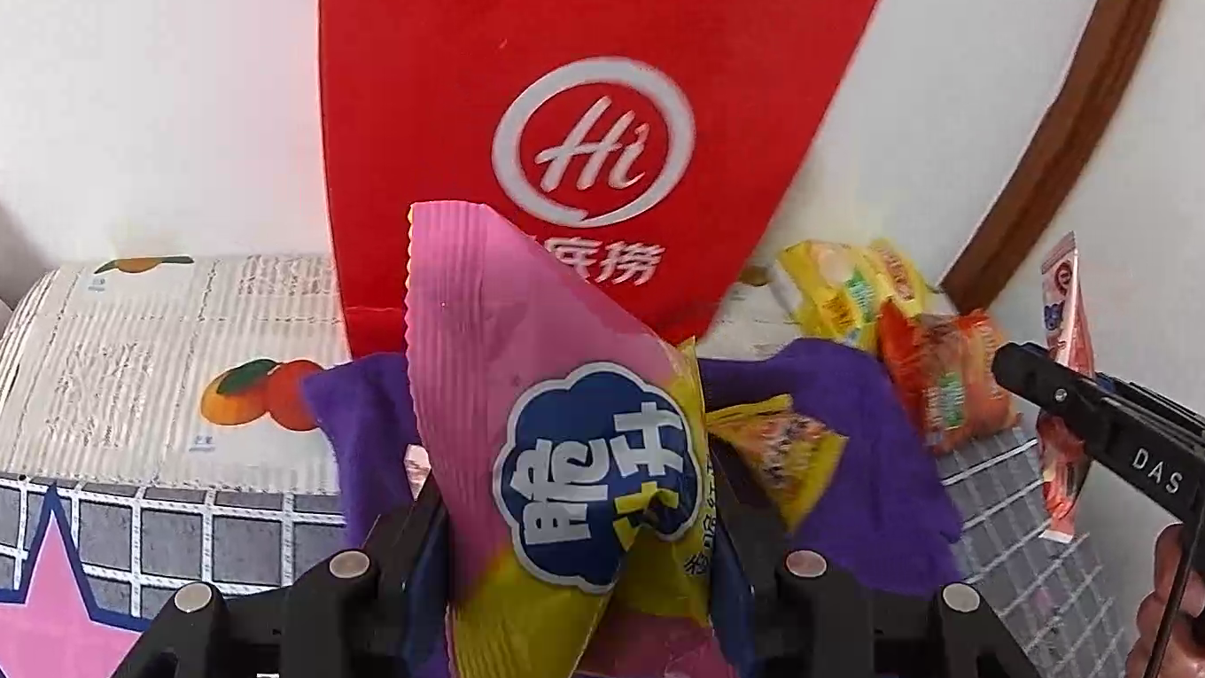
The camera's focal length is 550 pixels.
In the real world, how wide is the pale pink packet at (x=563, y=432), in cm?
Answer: 4.7 centimeters
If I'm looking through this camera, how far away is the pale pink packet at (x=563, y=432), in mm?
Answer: 84 millimeters
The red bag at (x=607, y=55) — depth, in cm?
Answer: 18.6 centimeters
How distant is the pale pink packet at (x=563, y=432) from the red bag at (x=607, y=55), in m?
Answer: 0.156 meters
